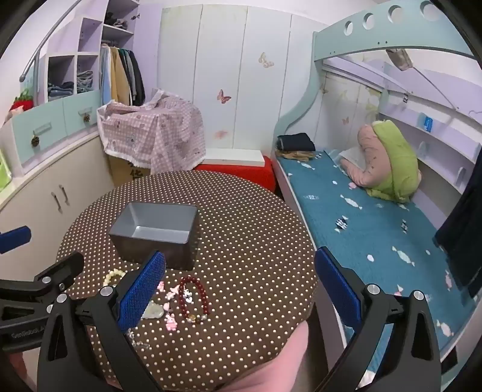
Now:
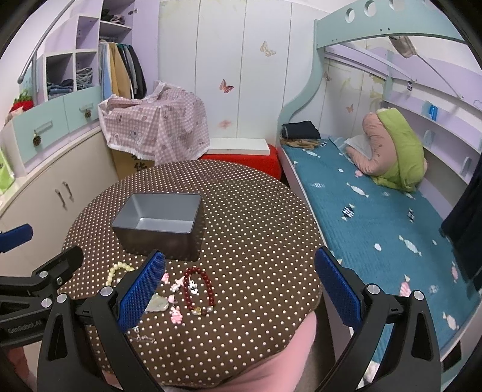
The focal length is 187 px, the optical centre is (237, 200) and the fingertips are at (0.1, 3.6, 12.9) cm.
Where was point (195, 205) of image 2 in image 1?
[191, 215]
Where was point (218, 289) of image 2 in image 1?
[212, 298]
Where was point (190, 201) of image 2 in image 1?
[186, 212]
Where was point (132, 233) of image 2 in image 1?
[128, 241]
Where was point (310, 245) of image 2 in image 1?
[302, 256]
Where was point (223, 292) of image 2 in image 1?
[217, 301]
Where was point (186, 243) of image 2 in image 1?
[181, 252]
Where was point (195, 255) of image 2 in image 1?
[191, 265]
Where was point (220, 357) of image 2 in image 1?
[214, 363]
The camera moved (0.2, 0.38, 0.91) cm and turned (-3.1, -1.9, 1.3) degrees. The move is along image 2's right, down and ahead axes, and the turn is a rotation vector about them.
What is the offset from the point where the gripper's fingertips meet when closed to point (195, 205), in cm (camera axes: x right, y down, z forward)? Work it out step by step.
Same point in image 1: (191, 215)
Lens distortion: small
Corrected for the turn = (191, 215) rotated by (3.1, 1.9, -1.3) degrees = (198, 206)
Shift in x = 198 - 195 = 3 px, too small to triangulate
Estimated depth: about 33.8 cm
Right of the camera = (x - centre x) * depth / focal length = (195 - 237) * 33.8 / 187 = -7.6 cm
Down from the camera = (y - centre y) * depth / focal length = (205 - 200) * 33.8 / 187 = 0.9 cm
From the fingertips = (right, down, depth) - fingertips = (-7.6, 0.9, 33.8) - (0.1, 3.6, 12.9) = (-7.7, -2.7, 20.9) cm
If I closed now, would that point be between the fingertips? no
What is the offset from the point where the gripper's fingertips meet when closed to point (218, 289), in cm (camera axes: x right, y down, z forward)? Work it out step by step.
Same point in image 1: (212, 298)
Lens distortion: too large to triangulate
Estimated depth: about 25.4 cm
Right of the camera: about -2.8 cm
Down from the camera: about 13.1 cm
From the fingertips = (right, down, depth) - fingertips = (-2.8, 13.1, 25.4) - (0.1, 3.6, 12.9) = (-2.9, 9.5, 12.5) cm
If I closed now, would that point be between the fingertips? no
